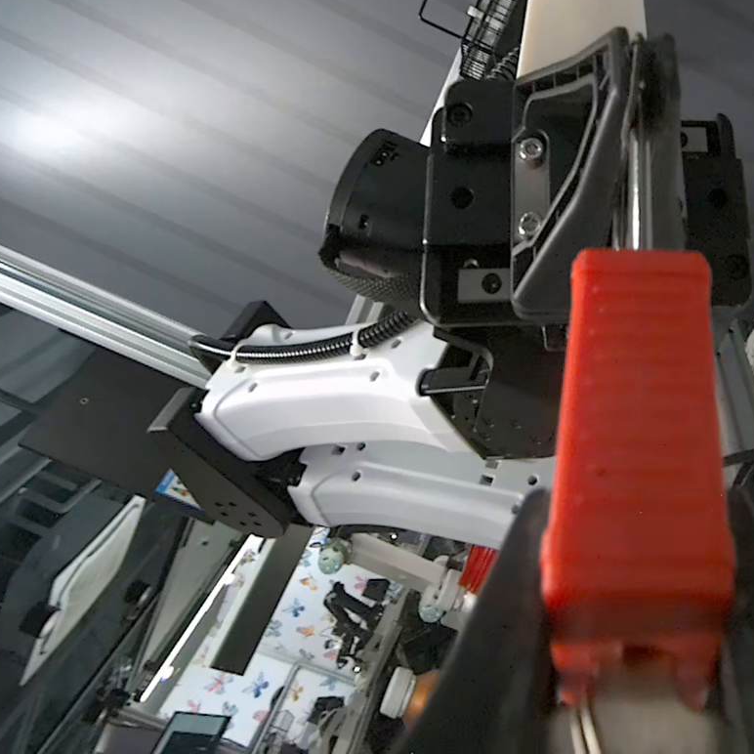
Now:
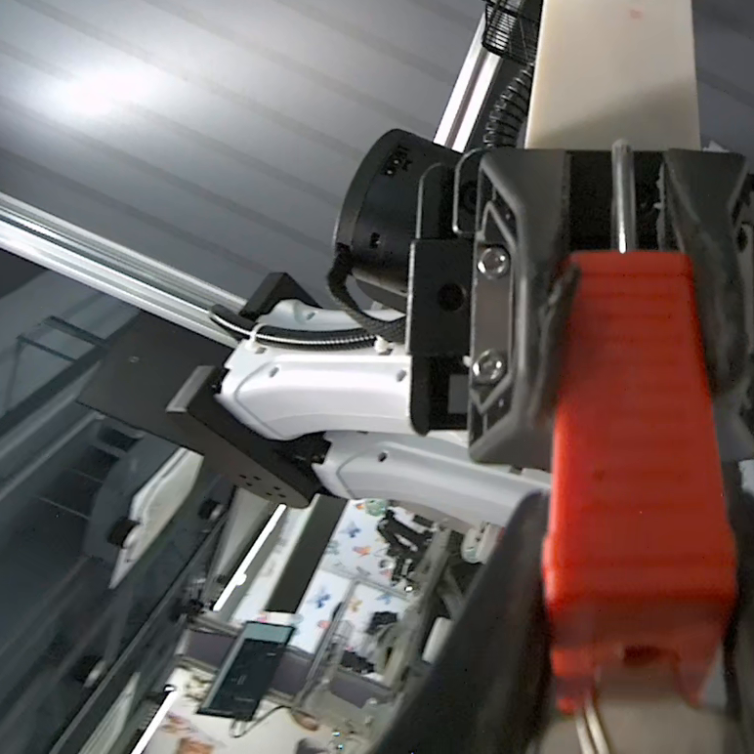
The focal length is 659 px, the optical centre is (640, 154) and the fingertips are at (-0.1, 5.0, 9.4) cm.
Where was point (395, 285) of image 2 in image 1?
[378, 266]
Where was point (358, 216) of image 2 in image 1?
[348, 203]
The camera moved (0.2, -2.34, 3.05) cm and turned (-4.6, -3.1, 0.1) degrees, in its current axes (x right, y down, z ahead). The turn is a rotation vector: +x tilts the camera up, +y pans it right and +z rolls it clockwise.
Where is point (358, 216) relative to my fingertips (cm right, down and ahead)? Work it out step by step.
In image 1: (348, 203)
Lens distortion: small
With the camera's turn undone = (348, 203) rotated by (4.6, 3.1, -0.1) degrees = (390, 150)
Disparity in y = 150 − 216 = -66 px
Pixels from centre = 150 − 154 = -4 px
Depth = (focal length × move down − pixels from centre × move ahead) ÷ disparity = (659 × (-2.34) − (-4) × 3.05) ÷ (-66) = (-1542.06 − (-12.2)) ÷ (-66) = -1529.86 ÷ (-66) = 23.2 cm
Right of the camera = (x − centre x) × depth ÷ focal length = (358 − 640) × 23.2 ÷ 659 = -9.9 cm
Down from the camera = (y − centre y) × depth ÷ focal length = (216 − 154) × 23.2 ÷ 659 = 2.2 cm
Offset = (right, down, depth) − fingertips = (-9.9, 2.2, 23.2) − (-0.1, 5.0, 9.4) = (-9.8, -2.8, 13.8) cm
Would closing now pinch that exact spot? no
